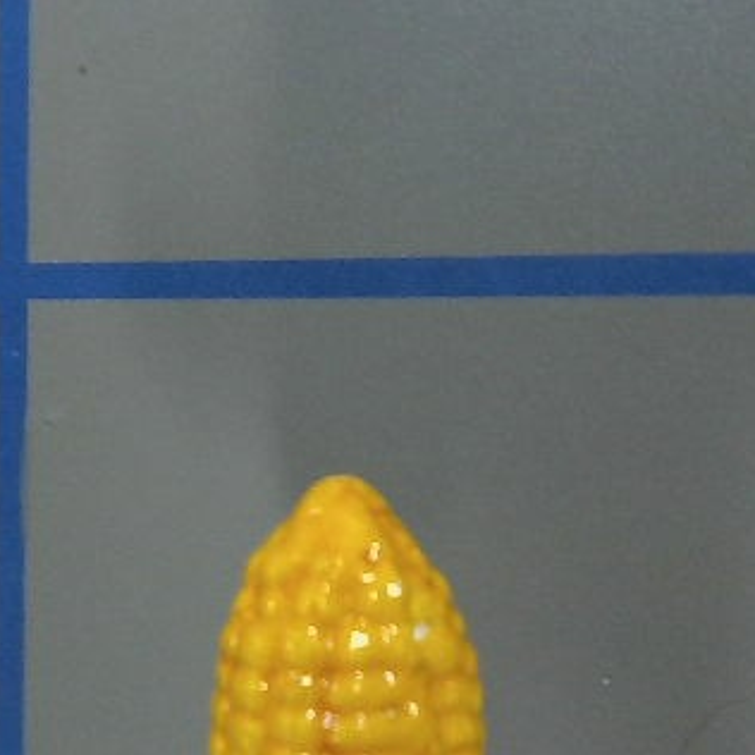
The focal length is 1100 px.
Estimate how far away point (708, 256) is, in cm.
26.3
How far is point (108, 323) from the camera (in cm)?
30.1
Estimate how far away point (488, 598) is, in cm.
27.7
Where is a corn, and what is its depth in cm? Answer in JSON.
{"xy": [347, 710], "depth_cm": 17.2}
